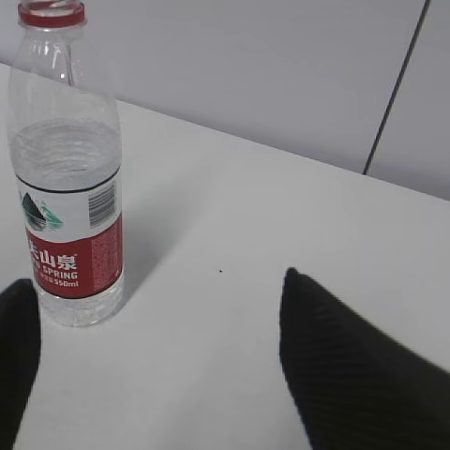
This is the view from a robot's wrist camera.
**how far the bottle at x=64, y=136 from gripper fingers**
Around 138 mm.

